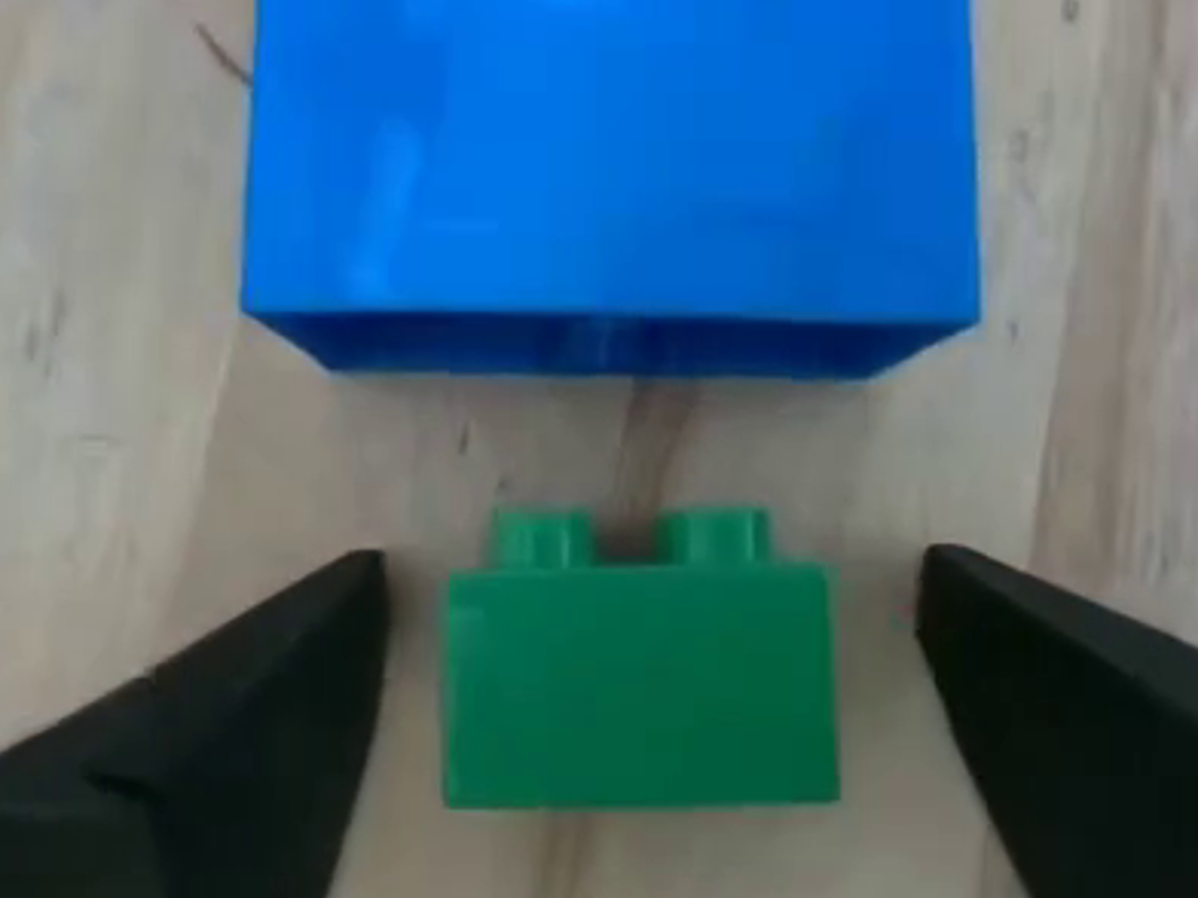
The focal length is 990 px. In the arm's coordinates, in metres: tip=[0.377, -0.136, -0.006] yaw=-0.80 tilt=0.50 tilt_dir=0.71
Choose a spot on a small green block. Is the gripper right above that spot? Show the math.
Small green block: pixel (640, 655)
Where the gripper would land: (647, 579)
Offset right in the image ≈ -0.003 m
Offset up in the image ≈ -0.006 m
Image right, in the arm's axes = (cos(yaw), sin(yaw)) = (cos(-0.80), sin(-0.80)) = (0.697, -0.717)
Image up, in the arm's axes = (-sin(yaw), cos(yaw)) = (0.717, 0.697)
Move = offset right × image right + offset up × image up = -0.003 × (0.697, -0.717) + (-0.006) × (0.717, 0.697) = (-0.006, -0.002) m
Goal = tip + move = (0.377, -0.136) + (-0.006, -0.002) = (0.371, -0.138) m
Length of the move = √((-0.006)² + (-0.002)²) = 0.006 m
Lined up (within 0.02 m)? 0.006 < 0.02, so yes
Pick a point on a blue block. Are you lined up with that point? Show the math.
Blue block: pixel (609, 126)
Where the gripper would land: (647, 579)
Offset right in the image ≈ -0.006 m
Offset up in the image ≈ 0.040 m
Image right, in the arm's axes = (cos(yaw), sin(yaw)) = (cos(-0.80), sin(-0.80)) = (0.697, -0.717)
Image up, in the arm's axes = (-sin(yaw), cos(yaw)) = (0.717, 0.697)
Move = offset right × image right + offset up × image up = -0.006 × (0.697, -0.717) + 0.040 × (0.717, 0.697) = (0.024, 0.032) m
Goal = tip + move = (0.377, -0.136) + (0.024, 0.032) = (0.401, -0.104) m
Length of the move = √(0.024² + 0.032²) = 0.040 m
Lined up (within 0.02 m)? 0.040 ≥ 0.02, so no
